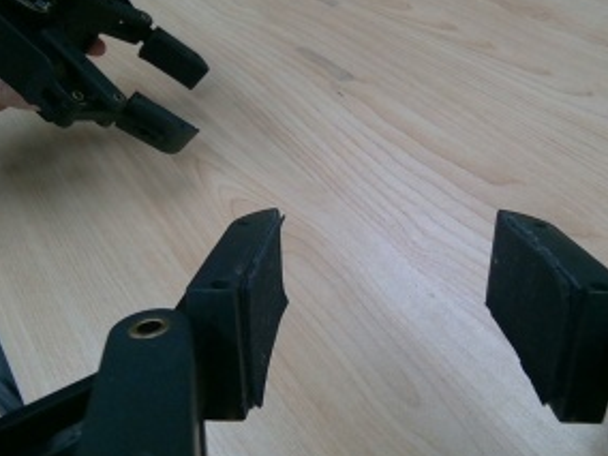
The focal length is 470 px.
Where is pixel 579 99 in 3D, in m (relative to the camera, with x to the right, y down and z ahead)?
(0.179, -0.084, 0.286)

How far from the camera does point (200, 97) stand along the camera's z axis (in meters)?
0.343

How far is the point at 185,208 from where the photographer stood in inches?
11.02

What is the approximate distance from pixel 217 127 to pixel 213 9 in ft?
0.522

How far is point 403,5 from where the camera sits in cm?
38.0

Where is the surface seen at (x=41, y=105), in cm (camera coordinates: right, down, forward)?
(-12.6, -5.9, 23.6)

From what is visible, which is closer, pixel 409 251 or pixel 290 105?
pixel 409 251

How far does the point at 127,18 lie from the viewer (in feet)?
0.925

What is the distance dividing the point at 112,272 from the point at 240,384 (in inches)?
8.09

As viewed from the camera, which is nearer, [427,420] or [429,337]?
[427,420]

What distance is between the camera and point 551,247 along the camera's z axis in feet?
0.261

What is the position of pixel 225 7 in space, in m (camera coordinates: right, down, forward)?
(-0.068, -0.194, 0.416)

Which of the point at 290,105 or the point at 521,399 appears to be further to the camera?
the point at 290,105

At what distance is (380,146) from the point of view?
287 millimetres

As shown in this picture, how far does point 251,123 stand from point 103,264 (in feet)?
0.422

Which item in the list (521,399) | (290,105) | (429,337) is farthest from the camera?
(290,105)

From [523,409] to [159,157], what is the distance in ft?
0.829

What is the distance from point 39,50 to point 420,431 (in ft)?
0.787

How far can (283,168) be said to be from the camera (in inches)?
11.36

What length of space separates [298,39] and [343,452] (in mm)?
304

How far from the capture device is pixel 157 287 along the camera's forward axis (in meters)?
0.249

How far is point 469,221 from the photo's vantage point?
0.800 ft

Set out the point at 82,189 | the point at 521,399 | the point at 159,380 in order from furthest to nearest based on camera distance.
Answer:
the point at 82,189 → the point at 521,399 → the point at 159,380
